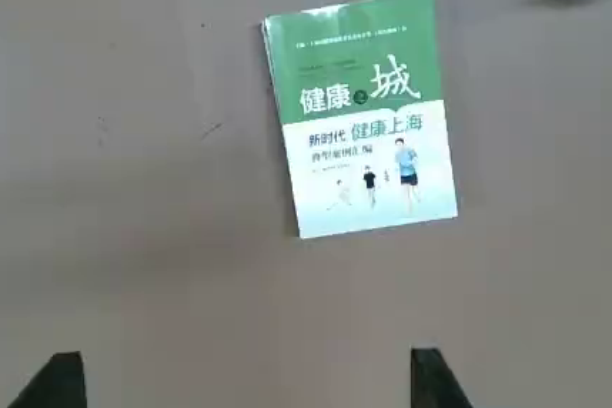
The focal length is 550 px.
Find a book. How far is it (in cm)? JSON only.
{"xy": [355, 67], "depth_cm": 57.5}
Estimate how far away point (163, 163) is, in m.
0.63
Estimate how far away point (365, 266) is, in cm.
65.0
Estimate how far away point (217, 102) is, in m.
0.62
